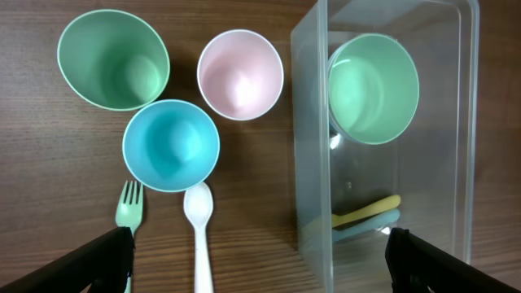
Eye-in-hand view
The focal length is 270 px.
does the gripper's pointing line pass within 50 millimeters of the pink cup located at (239, 66)
Answer yes or no.
Yes

left or right to line up w/ the green cup located at (373, 73)?
Right, as far as I can tell.

Should the end effector go left or right so it's aligned with the blue cup located at (171, 137)?
Left, that's it.

